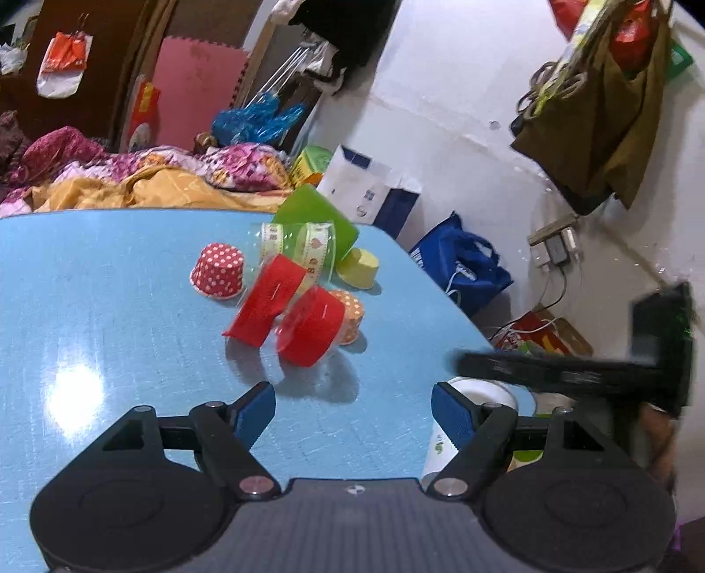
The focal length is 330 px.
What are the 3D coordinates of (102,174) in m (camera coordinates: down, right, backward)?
(-0.425, -0.762, -0.710)

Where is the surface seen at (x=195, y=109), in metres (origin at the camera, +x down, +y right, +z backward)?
(-1.513, -1.160, -1.863)

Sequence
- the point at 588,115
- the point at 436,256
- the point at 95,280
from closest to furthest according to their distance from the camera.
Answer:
1. the point at 95,280
2. the point at 588,115
3. the point at 436,256

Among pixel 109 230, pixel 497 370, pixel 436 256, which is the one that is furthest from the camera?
pixel 436 256

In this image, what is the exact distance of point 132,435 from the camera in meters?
0.07

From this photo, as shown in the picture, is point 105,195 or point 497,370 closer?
point 497,370

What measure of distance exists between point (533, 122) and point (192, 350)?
23.74 inches

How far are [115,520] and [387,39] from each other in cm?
145.0

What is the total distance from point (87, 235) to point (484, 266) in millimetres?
779

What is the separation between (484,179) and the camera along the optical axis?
75.9 centimetres

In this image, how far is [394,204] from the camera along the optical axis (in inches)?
31.87

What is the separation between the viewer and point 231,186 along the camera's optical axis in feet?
3.21

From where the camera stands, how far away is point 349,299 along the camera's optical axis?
0.28 meters

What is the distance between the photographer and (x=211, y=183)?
0.96 m

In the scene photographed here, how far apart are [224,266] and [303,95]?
1480mm

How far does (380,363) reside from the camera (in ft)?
0.93

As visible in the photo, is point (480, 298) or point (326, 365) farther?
point (480, 298)

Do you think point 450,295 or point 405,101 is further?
point 405,101

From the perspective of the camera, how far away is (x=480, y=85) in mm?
717

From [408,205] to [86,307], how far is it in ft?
2.62

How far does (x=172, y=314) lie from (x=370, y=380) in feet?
0.53

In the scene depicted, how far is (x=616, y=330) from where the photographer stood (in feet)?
1.78

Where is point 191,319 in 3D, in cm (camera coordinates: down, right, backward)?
(0.3, -11.9, -22.2)
